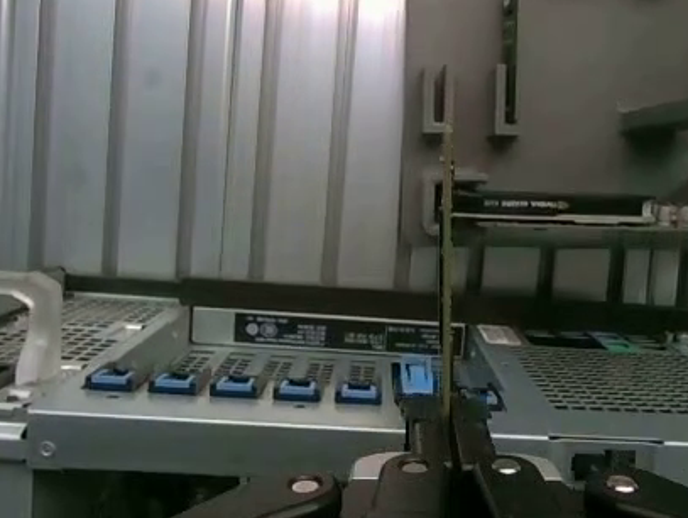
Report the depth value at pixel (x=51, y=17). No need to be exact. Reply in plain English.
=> The camera sees pixel (x=51, y=17) at a depth of 36 cm.
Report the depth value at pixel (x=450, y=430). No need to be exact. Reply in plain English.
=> The camera sees pixel (x=450, y=430) at a depth of 14 cm.
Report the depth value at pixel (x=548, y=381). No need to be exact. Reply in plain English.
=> The camera sees pixel (x=548, y=381) at a depth of 26 cm.
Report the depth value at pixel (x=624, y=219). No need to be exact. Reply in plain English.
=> The camera sees pixel (x=624, y=219) at a depth of 28 cm.
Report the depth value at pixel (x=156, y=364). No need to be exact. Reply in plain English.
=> The camera sees pixel (x=156, y=364) at a depth of 30 cm.
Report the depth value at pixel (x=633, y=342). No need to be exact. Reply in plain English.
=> The camera sees pixel (x=633, y=342) at a depth of 33 cm.
